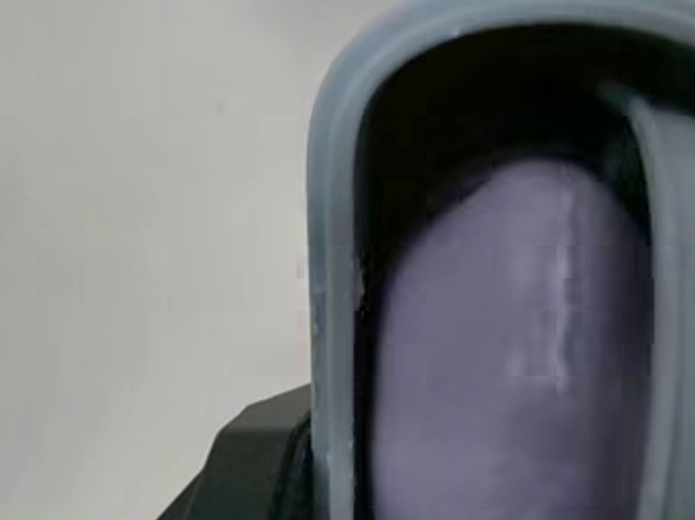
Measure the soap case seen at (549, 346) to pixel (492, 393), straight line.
approximately 0.5 cm
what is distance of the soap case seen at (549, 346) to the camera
approximately 5.5 cm
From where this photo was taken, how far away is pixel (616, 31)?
approximately 6.2 cm
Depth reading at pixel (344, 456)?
approximately 6.7 cm
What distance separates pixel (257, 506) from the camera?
approximately 6.3 cm
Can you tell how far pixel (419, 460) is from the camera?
approximately 6.1 cm
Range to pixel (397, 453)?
approximately 6.3 cm
